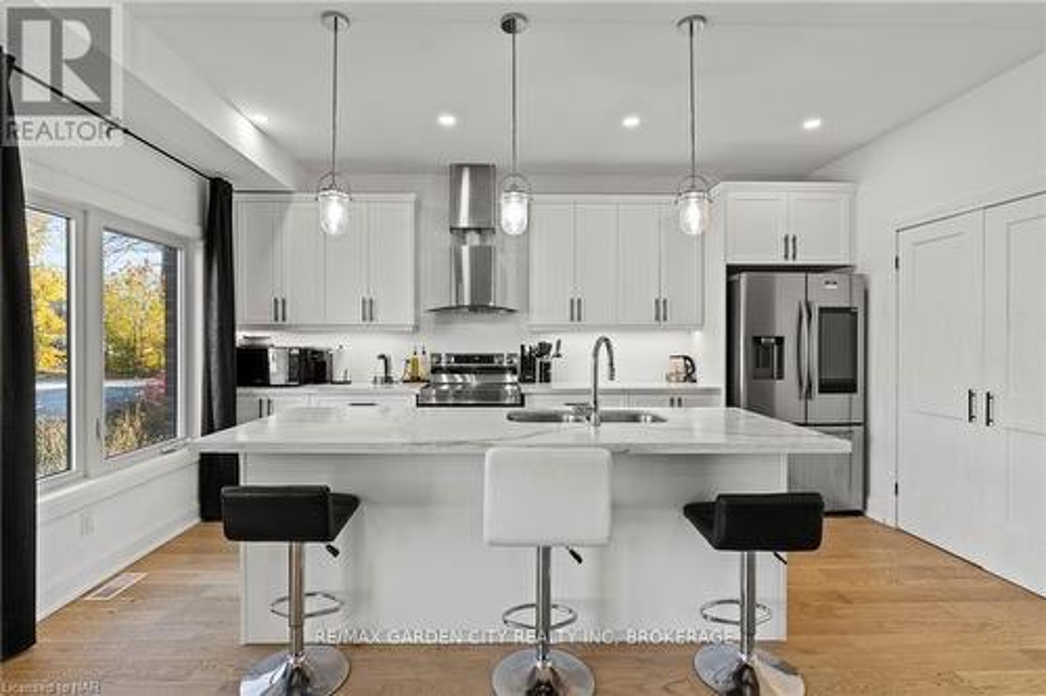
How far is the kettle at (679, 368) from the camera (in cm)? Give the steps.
Endpoints: (667, 368), (697, 368)
True span ≈ 24.9 cm
Span in pixels = 697 − 667 = 30 px
Focal length ≈ 620 px
Depth = focal length × true span / span in pixels = 620 × 24.9 / 30 = 514.6 cm
